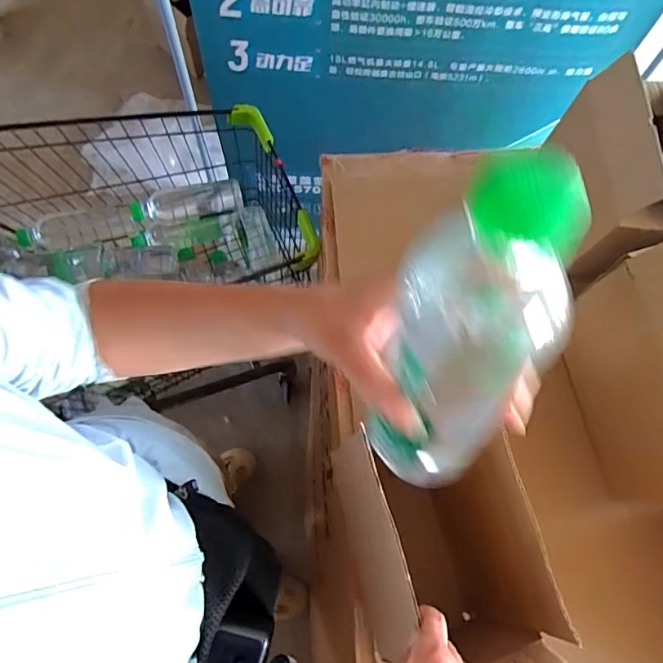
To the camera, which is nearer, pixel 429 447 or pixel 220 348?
pixel 429 447

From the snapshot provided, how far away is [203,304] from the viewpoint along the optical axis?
0.333 metres

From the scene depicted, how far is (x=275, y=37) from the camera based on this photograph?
0.850m

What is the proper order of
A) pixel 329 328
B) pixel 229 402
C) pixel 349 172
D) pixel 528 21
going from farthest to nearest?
pixel 229 402, pixel 528 21, pixel 349 172, pixel 329 328

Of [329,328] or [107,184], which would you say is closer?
[329,328]

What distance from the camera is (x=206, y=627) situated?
0.387m

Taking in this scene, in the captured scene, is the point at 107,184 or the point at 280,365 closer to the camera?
the point at 107,184

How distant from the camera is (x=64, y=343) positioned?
330 mm

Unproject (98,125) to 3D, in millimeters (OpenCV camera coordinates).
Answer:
(-363, -321, 754)

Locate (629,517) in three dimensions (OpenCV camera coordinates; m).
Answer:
(0.341, 0.213, 0.555)

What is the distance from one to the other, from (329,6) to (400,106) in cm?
23.7

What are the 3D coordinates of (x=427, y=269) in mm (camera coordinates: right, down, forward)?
(40, -26, 202)

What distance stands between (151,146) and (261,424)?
77.0 centimetres

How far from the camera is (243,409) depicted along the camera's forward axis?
1.347 m

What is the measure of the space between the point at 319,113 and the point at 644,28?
579 millimetres

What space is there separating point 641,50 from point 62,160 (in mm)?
999

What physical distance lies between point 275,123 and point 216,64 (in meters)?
0.153

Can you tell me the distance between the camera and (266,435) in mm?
1306

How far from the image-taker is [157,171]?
2.817 ft

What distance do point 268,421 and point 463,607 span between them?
0.892 meters

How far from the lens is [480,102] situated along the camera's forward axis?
94.5 cm

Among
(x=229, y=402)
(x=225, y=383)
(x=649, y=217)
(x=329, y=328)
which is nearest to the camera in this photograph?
(x=329, y=328)

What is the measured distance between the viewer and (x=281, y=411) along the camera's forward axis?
4.395 feet
